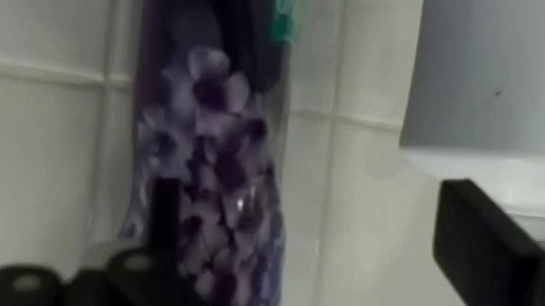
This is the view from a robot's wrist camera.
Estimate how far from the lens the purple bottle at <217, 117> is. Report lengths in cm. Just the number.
17.5
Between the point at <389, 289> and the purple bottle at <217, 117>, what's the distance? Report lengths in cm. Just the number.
18.9
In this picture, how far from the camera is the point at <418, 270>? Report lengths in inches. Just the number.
13.8
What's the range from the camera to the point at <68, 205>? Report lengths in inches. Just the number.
8.8
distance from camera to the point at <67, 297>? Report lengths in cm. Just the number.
11.3
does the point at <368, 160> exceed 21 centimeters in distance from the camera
Yep.
